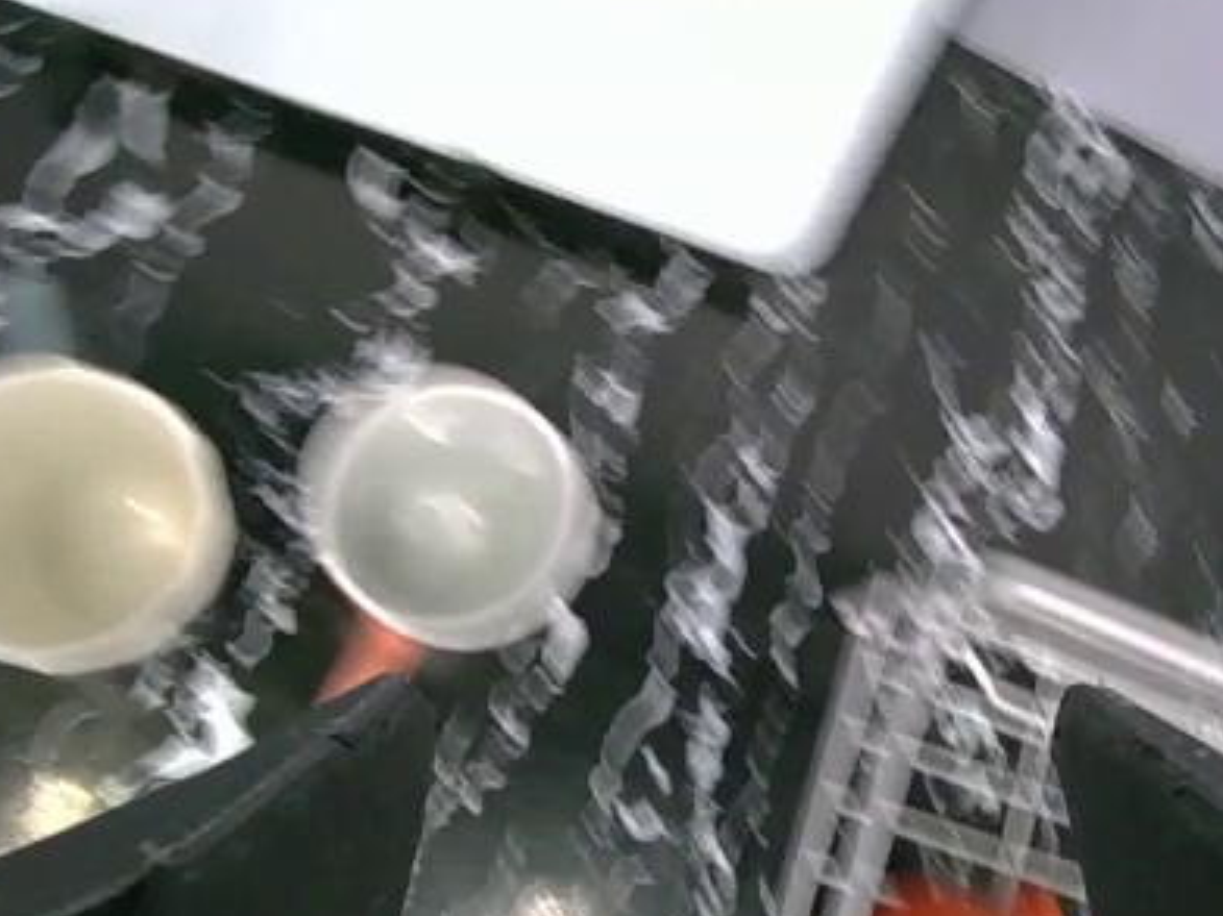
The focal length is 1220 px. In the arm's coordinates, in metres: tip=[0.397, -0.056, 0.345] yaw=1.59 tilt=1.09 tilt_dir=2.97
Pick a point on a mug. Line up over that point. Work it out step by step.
Mug: pixel (48, 511)
Where the gripper would land: (451, 750)
Offset right in the image ≈ -0.138 m
Offset up in the image ≈ 0.075 m
Image right, in the arm's axes = (cos(yaw), sin(yaw)) = (cos(1.59), sin(1.59)) = (-0.019, 1.000)
Image up, in the arm's axes = (-sin(yaw), cos(yaw)) = (-1.000, -0.019)
Move = offset right × image right + offset up × image up = -0.138 × (-0.019, 1.000) + 0.075 × (-1.000, -0.019) = (-0.072, -0.139) m
New position = tip + move = (0.397, -0.056) + (-0.072, -0.139) = (0.325, -0.195) m
Length of the move = √((-0.072)² + (-0.139)²) = 0.157 m
Lined up to begin with (within 0.02 m)? 0.157 ≥ 0.02, so no
